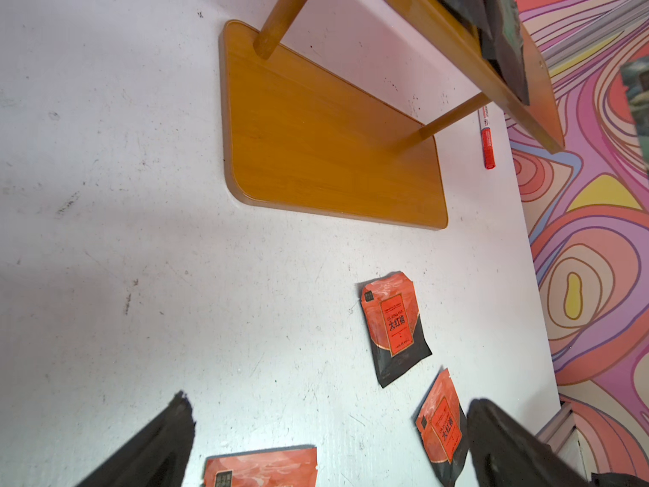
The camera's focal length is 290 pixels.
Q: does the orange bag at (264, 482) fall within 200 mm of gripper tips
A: Yep.
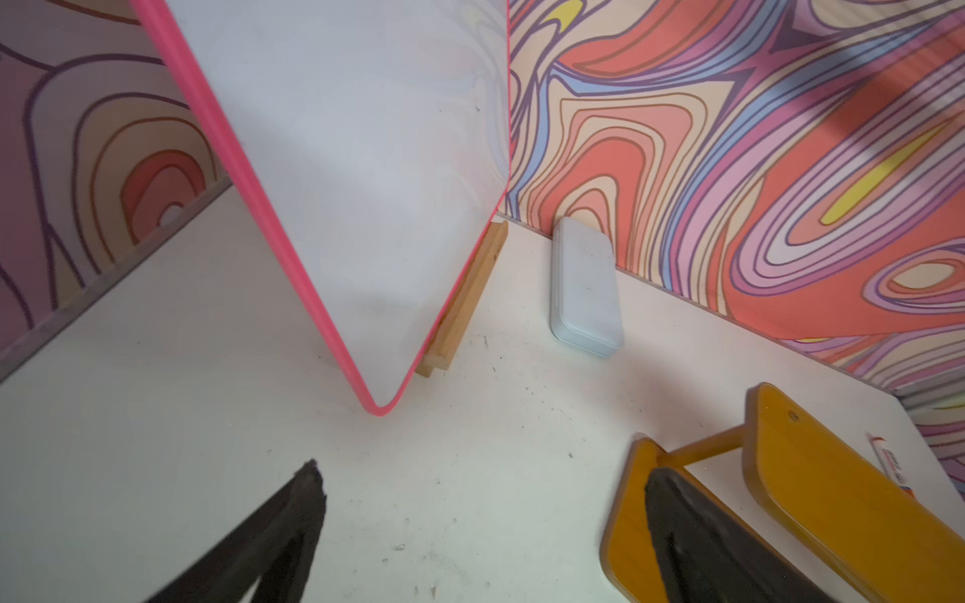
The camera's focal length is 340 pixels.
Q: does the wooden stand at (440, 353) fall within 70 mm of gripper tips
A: Nope.
